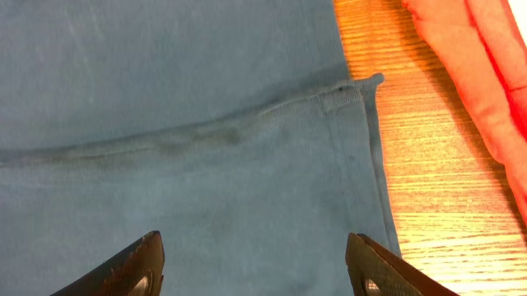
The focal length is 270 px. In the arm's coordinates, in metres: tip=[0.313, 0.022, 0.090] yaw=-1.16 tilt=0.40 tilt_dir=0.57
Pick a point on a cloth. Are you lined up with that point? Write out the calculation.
Cloth: pixel (467, 29)
Spot straight below the gripper: (270, 190)
Error right in the image ≈ 0.120 m
Error up in the image ≈ 0.107 m
Image right, in the arm's axes = (cos(yaw), sin(yaw)) = (cos(-1.16), sin(-1.16)) = (0.399, -0.917)
Image up, in the arm's axes = (-sin(yaw), cos(yaw)) = (0.917, 0.399)
Move = error right × image right + error up × image up = 0.120 × (0.399, -0.917) + 0.107 × (0.917, 0.399) = (0.146, -0.067) m
Goal = tip + move = (0.313, 0.022) + (0.146, -0.067) = (0.459, -0.045) m
Distance to move = √(0.146² + (-0.067)²) = 0.161 m
Lined up (within 0.02 m)? 0.161 ≥ 0.02, so no
